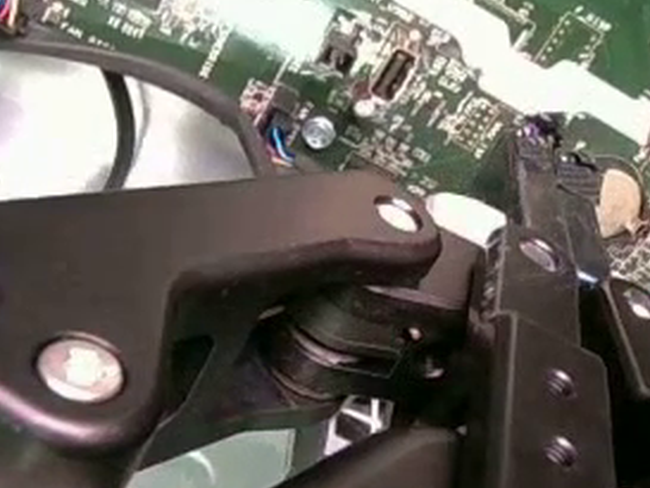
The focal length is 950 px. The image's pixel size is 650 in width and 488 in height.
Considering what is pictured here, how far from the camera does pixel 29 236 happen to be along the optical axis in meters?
0.08

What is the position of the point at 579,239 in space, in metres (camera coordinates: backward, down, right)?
(-0.139, -0.001, 0.039)

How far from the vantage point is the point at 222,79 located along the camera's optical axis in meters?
0.23

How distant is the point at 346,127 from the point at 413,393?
12.8cm

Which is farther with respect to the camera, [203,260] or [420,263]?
[420,263]

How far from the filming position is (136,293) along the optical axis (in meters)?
0.08

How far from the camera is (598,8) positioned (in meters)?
0.21

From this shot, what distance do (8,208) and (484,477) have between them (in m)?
0.05

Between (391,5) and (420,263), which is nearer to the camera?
(420,263)

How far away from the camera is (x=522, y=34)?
0.22 meters

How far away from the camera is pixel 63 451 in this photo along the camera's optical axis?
69 millimetres

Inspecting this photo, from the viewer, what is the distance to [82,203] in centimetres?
9.2

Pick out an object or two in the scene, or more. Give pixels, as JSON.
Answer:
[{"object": "cpu cover", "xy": [515, 48]}]

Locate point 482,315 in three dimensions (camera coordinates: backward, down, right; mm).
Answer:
(-107, 8, 18)

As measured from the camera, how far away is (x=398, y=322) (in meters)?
0.11

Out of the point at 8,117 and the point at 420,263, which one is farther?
the point at 8,117

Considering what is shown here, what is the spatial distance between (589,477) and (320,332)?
40 mm

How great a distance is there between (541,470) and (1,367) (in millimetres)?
43
